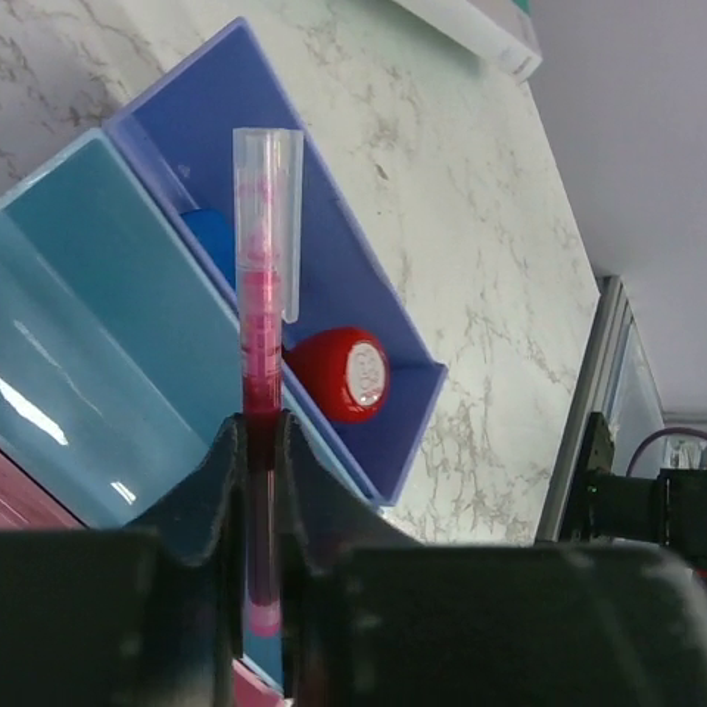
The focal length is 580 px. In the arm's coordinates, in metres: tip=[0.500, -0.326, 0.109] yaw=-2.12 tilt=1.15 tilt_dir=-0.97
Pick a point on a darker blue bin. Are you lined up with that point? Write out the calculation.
Darker blue bin: at (170, 133)
Spot straight below the gripper: (98, 425)
Gap right in the picture ≈ 0.019 m
Gap up in the picture ≈ 0.116 m
Picture right, in the arm's axes = (cos(yaw), sin(yaw)) = (cos(-2.12), sin(-2.12)) = (-0.522, -0.853)
Picture up, in the arm's axes = (-sin(yaw), cos(yaw)) = (0.853, -0.522)
Move = gap right × picture right + gap up × picture up = 0.019 × (-0.522, -0.853) + 0.116 × (0.853, -0.522) = (0.089, -0.077) m
Target = tip + move = (0.500, -0.326) + (0.089, -0.077) = (0.589, -0.403) m
Distance to move = √(0.089² + (-0.077)²) = 0.118 m
Lined up (within 0.02 m)? 0.118 ≥ 0.02, so no
